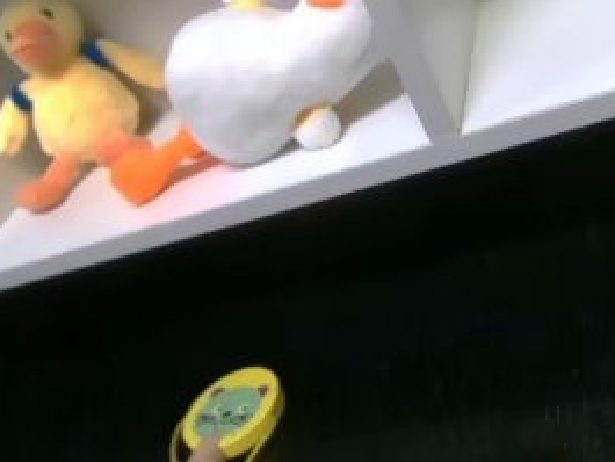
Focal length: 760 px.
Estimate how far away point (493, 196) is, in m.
0.42
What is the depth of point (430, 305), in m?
0.37
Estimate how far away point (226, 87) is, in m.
0.35
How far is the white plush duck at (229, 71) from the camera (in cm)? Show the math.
Real span ≈ 7.4 cm
Opposite edges: (204, 14), (266, 156)
Span in pixels = √((266 − 204)² + (156 − 14)²) = 155 px
Distance = focal length × real span / span in pixels = 760 × 7.4 / 155 = 36.3 cm
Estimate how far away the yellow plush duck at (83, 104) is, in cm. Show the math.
Real span ≈ 8.5 cm
Opposite edges: (4, 101), (139, 107)
Span in pixels = √((139 − 4)² + (107 − 101)²) = 135 px
Distance = focal length × real span / span in pixels = 760 × 8.5 / 135 = 47.9 cm
